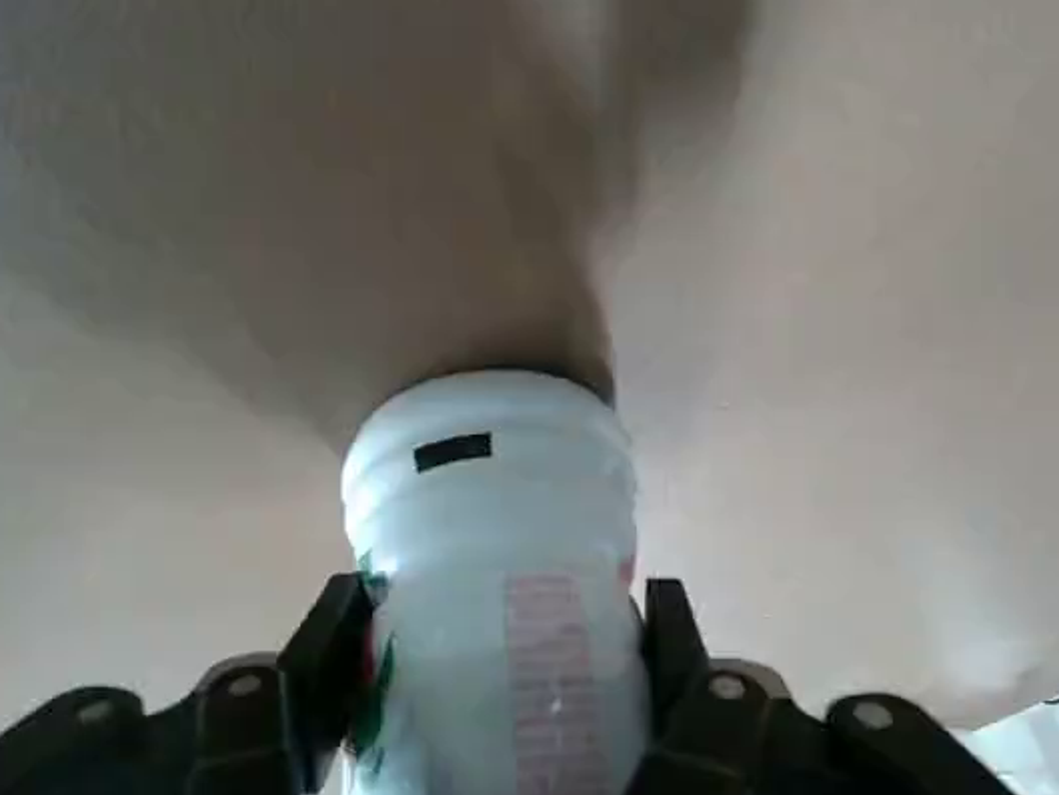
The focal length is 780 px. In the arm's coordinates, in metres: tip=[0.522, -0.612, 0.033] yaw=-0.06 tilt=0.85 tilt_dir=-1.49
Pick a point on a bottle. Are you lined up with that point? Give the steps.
Bottle: at (499, 565)
Where the gripper would land if lowered vertically: (490, 448)
Gap right in the picture ≈ -0.001 m
Gap up in the picture ≈ 0.030 m (measured in the arm's xy plane; from this camera angle, the point appears below the landing spot)
Picture right, in the arm's axes = (cos(yaw), sin(yaw)) = (cos(-0.06), sin(-0.06)) = (0.998, -0.060)
Picture up, in the arm's axes = (-sin(yaw), cos(yaw)) = (0.060, 0.998)
Move = gap right × picture right + gap up × picture up = -0.001 × (0.998, -0.060) + 0.030 × (0.060, 0.998) = (0.001, 0.030) m
Target = tip + move = (0.522, -0.612) + (0.001, 0.030) = (0.523, -0.582) m
Distance to move = √(0.001² + 0.030²) = 0.030 m
Lined up (within 0.02 m)? 0.030 ≥ 0.02, so no
